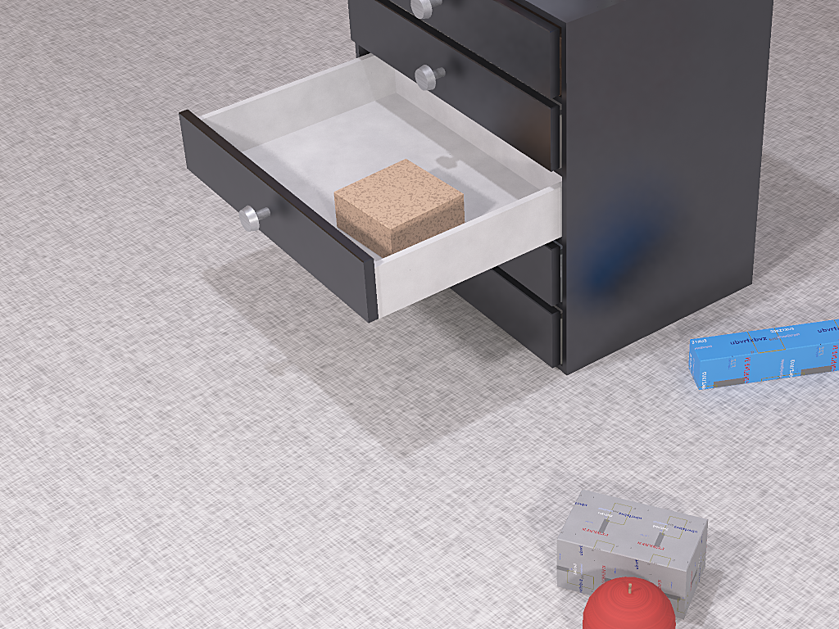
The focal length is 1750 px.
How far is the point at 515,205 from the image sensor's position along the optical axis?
1770mm

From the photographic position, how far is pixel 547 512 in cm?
175.1

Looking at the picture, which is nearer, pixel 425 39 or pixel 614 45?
pixel 614 45

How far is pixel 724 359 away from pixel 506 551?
13.53 inches

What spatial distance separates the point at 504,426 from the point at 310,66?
85.3cm

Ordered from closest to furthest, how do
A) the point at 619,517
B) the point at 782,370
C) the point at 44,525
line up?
the point at 619,517 → the point at 44,525 → the point at 782,370

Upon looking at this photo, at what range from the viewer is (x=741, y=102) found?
1.876 metres

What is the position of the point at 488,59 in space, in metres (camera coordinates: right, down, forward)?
(0.071, -0.260, 1.788)

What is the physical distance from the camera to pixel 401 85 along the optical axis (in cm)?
206.9

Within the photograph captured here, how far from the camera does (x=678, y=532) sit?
5.340 feet

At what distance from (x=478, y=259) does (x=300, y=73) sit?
826 millimetres

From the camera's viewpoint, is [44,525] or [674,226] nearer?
[44,525]

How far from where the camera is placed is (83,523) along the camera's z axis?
1.772m

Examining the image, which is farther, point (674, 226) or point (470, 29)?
point (674, 226)

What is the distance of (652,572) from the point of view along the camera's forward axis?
1605mm

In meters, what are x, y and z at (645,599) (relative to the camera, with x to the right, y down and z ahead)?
(0.199, 0.252, 1.545)

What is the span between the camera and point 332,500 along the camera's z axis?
5.845 feet

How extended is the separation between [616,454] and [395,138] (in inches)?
17.93

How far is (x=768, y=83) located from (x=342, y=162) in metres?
0.741

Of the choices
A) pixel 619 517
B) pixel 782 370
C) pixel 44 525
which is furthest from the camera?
pixel 782 370

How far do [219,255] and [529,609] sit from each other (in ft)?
2.314

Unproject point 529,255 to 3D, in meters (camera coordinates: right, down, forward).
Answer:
(0.118, -0.062, 1.869)

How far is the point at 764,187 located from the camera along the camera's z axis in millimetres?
2208
